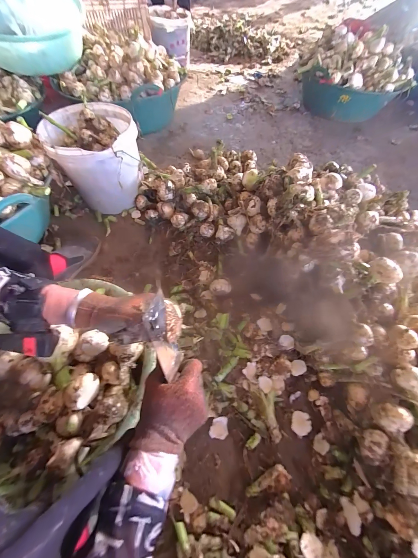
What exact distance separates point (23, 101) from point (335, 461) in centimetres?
132.0

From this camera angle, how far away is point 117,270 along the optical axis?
67.3 cm

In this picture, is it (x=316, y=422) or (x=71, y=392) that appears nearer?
(x=71, y=392)

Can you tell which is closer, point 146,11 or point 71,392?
point 71,392

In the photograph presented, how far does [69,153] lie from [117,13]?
1238 mm

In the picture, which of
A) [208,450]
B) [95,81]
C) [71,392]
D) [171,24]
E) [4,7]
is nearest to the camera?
[71,392]

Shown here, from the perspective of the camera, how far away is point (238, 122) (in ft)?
3.529

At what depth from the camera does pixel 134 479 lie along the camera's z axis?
0.909 feet

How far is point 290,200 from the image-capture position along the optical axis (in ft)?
1.643

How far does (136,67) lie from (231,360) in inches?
42.39

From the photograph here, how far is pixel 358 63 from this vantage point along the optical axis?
90.7 cm

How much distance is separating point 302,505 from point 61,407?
1.430ft

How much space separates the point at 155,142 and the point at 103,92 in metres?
0.246

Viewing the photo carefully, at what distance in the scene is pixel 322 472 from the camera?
445 mm

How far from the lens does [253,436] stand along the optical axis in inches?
18.55

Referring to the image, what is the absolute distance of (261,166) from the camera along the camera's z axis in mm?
894

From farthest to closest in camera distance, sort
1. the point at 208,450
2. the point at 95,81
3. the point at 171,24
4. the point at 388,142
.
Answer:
the point at 171,24
the point at 388,142
the point at 95,81
the point at 208,450

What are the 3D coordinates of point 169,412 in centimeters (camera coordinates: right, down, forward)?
(-4.8, 16.6, 30.8)

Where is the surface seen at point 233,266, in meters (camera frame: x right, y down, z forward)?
(0.075, -0.042, 0.672)

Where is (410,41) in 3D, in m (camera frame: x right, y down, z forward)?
(1.073, -1.267, 1.087)

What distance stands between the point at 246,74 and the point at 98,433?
1829 mm

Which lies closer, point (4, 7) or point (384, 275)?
point (384, 275)

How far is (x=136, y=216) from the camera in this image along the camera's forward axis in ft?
2.557
